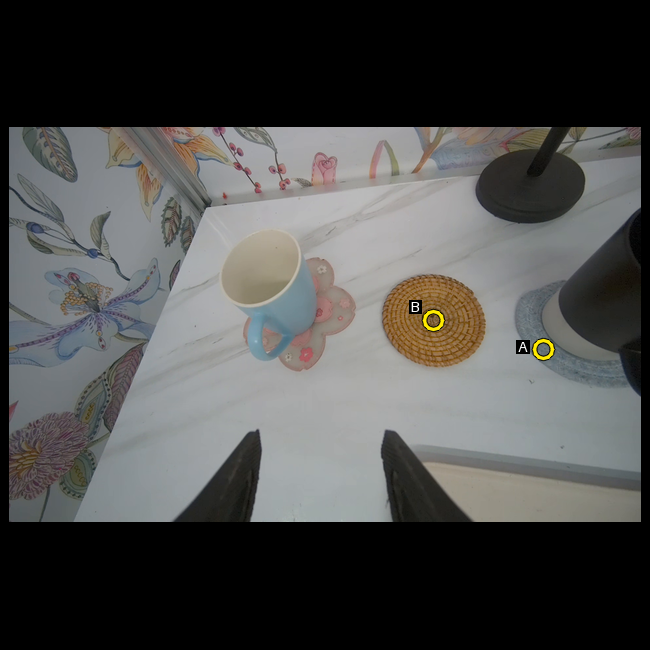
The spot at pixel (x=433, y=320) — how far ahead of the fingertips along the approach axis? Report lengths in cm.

16.3 cm

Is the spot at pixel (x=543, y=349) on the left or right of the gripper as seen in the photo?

right

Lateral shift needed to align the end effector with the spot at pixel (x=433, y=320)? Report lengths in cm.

right: 13.1 cm

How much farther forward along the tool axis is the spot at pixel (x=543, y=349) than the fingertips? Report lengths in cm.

11.8 cm

